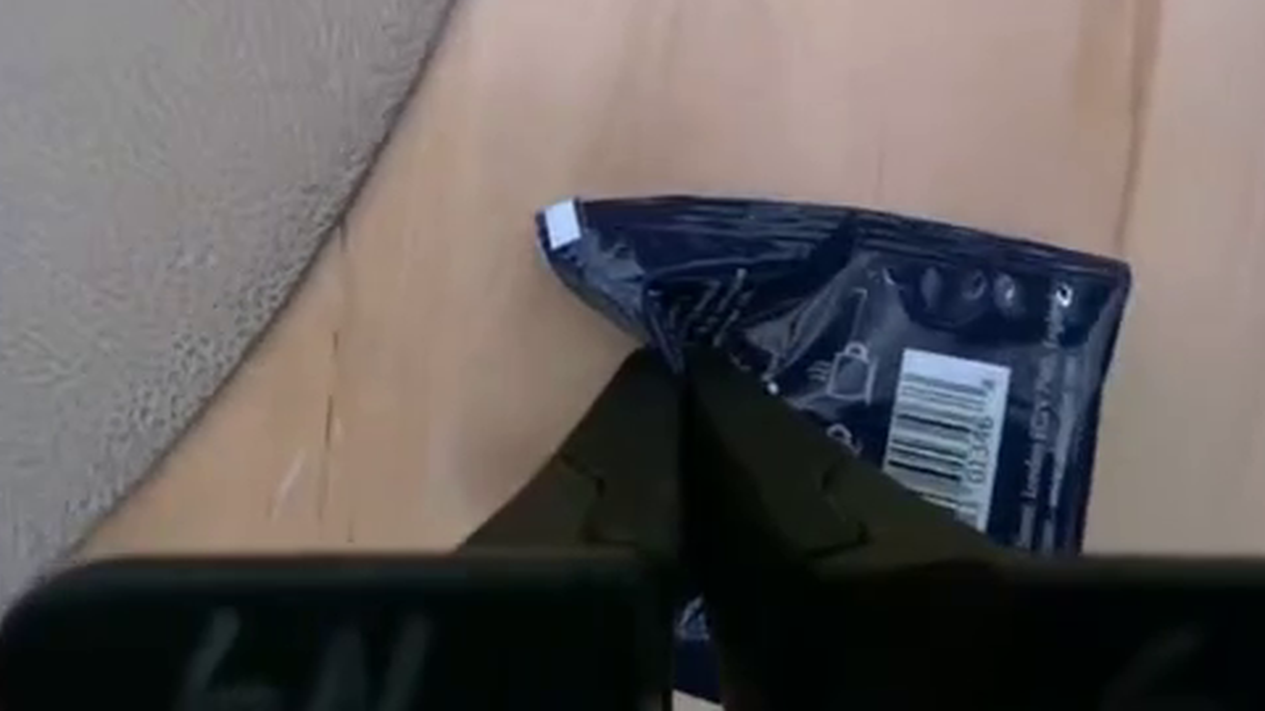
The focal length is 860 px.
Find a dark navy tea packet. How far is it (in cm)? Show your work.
Pixel: (923, 330)
Edge pixels: (590, 305), (1096, 409)
Size in the image = √((1096 - 590)² + (409 - 305)²) = 517 px
True size ≈ 6.2 cm
Distance = focal length · true size / size in the image = 860 · 6.2 / 517 = 10.3 cm
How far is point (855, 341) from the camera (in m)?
0.102
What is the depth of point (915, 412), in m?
0.102
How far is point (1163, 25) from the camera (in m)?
0.113
